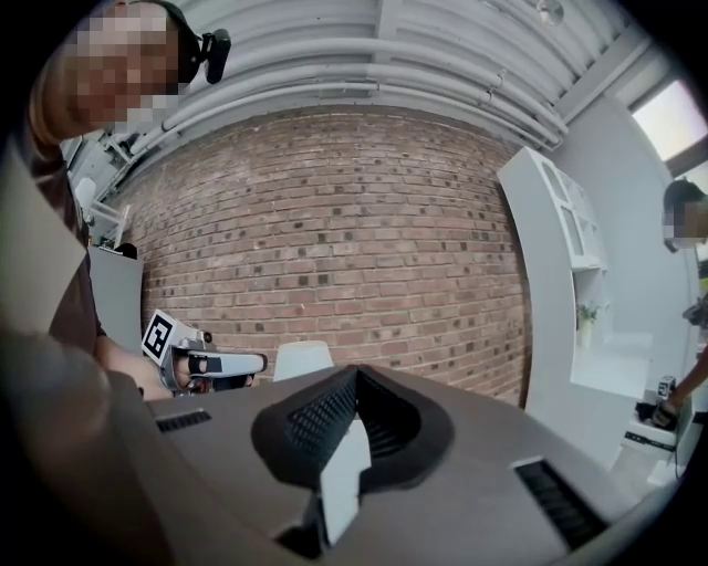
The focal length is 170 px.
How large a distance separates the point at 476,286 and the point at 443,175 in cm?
62.8

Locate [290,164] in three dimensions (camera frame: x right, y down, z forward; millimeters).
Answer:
(-347, -621, 724)

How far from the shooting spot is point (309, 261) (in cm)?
66.6

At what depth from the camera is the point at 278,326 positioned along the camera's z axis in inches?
24.60

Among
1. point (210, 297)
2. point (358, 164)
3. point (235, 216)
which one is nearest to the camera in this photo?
point (210, 297)

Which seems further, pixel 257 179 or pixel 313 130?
pixel 313 130

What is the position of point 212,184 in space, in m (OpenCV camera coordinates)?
(-0.821, -0.568, 0.689)

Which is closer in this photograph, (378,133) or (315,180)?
(315,180)

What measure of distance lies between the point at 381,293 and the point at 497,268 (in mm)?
645

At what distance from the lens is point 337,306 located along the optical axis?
650 millimetres

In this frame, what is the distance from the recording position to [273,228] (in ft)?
2.213

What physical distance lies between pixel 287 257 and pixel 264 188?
396mm

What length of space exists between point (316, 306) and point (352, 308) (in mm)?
140

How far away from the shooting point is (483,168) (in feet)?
2.665

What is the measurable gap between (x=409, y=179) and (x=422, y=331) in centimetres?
73.4

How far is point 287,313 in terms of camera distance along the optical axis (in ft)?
2.079

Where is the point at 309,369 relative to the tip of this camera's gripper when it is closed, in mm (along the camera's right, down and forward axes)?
(-120, 174, 296)

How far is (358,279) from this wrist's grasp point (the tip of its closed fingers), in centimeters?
56.7

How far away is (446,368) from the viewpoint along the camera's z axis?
0.640 metres

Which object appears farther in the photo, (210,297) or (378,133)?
(378,133)

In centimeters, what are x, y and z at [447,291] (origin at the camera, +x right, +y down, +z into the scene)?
(39.8, 3.4, 68.5)

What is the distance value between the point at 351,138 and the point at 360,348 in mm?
1087

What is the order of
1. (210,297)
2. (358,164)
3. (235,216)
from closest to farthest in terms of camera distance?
(210,297) → (235,216) → (358,164)

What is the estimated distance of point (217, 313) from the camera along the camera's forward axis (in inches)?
24.06

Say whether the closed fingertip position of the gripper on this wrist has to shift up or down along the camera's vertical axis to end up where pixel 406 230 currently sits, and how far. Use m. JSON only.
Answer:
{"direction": "up", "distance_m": 0.290}

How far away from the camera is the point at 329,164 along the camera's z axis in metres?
0.734

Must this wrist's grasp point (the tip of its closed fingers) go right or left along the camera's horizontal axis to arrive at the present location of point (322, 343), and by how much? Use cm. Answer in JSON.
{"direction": "left", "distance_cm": 10.3}
